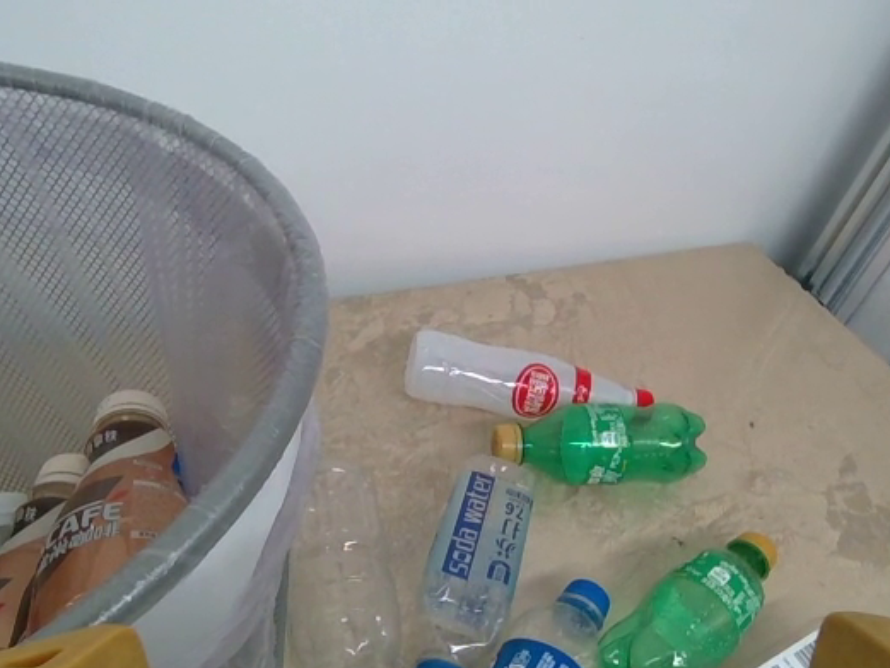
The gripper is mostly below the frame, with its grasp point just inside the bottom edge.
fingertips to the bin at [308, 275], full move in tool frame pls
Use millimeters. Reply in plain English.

47 mm to the left, 22 mm up and 117 mm forward from the fingertips.

